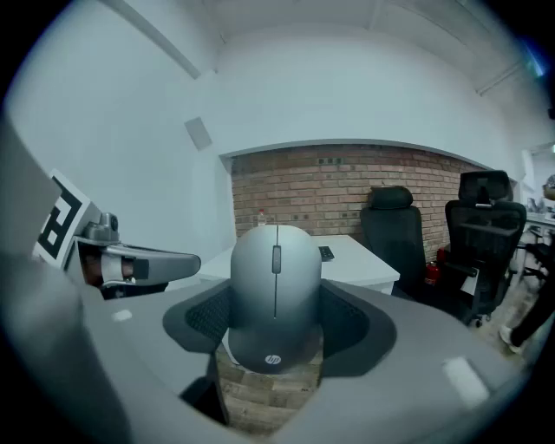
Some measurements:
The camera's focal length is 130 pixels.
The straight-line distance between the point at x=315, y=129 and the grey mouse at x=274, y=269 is 0.938 meters.
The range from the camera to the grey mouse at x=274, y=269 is 0.078 meters.
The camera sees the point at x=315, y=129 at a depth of 0.743 meters.
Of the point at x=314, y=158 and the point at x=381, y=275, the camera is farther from the point at x=314, y=158.
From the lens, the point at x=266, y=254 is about 0.083 meters away.
